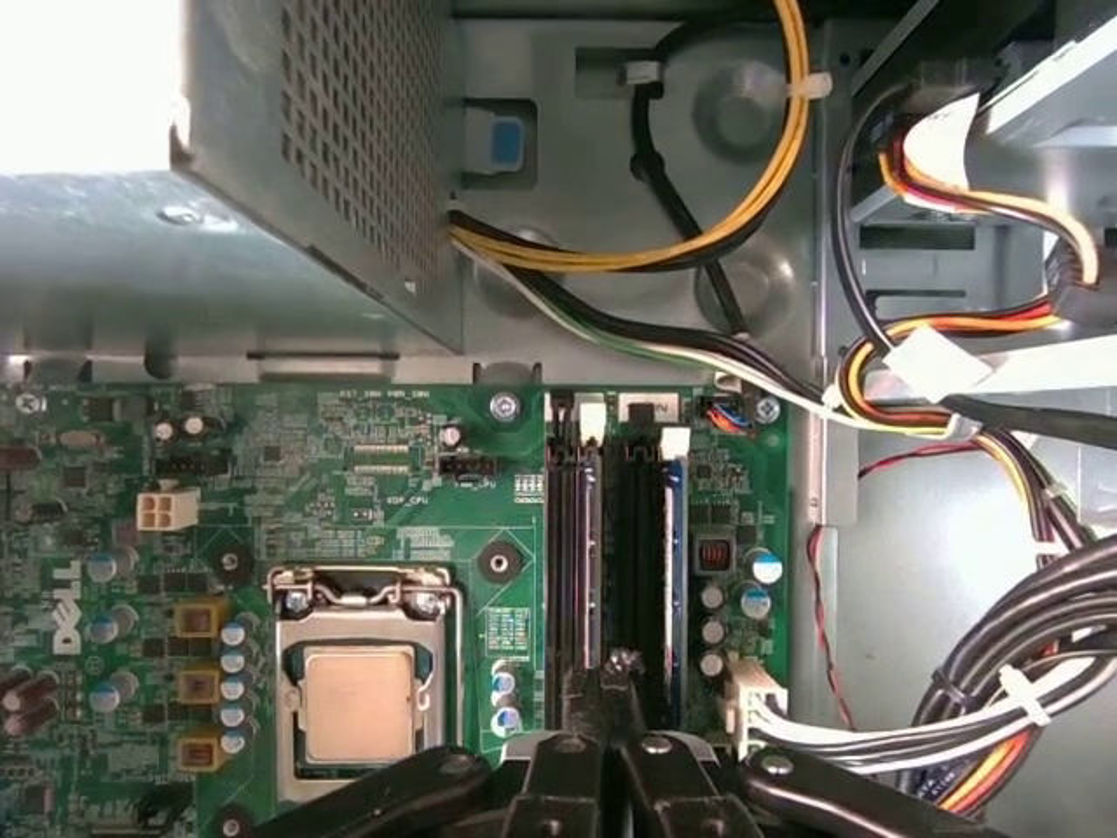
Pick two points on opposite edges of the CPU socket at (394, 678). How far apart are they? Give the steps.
Actual size ≈ 5.0 cm
Edge pixels: (276, 684), (462, 675)
Size in the image = √((462 - 276)² + (684 - 675)²) = 186 px
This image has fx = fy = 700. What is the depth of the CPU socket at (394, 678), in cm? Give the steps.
Distance = focal length · actual size / size in the image = 700 · 5.0 / 186 = 18.8 cm
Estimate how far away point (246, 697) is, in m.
0.189
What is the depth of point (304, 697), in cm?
18.8
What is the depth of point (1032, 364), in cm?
11.1
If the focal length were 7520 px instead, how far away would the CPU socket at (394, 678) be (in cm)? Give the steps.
Distance = focal length · actual size / size in the image = 7520 · 5.0 / 186 = 202.2 cm
